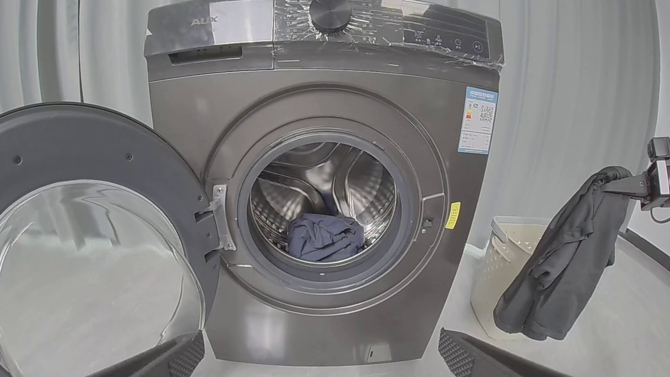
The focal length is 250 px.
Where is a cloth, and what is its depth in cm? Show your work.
Location: (314, 236)
Opposite edges: (288, 237), (364, 237)
Apparent size = 364 - 288 = 76 px
True size: about 21.1 cm
Distance = focal length * true size / apparent size = 250 * 21.1 / 76 = 69.4 cm
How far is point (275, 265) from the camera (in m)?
0.501
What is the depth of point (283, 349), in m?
0.590
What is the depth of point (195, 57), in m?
0.328
